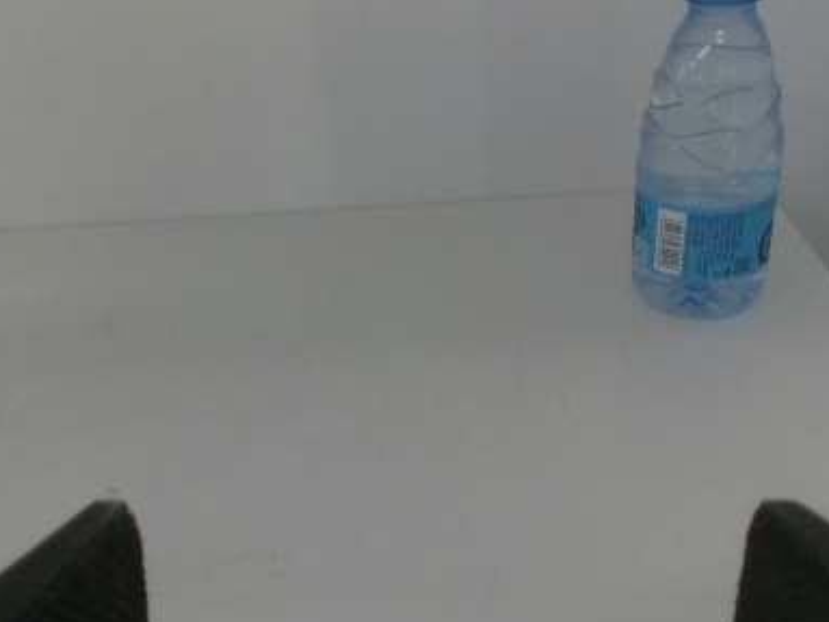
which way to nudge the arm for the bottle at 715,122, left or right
right
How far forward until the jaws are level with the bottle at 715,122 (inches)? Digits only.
13.2
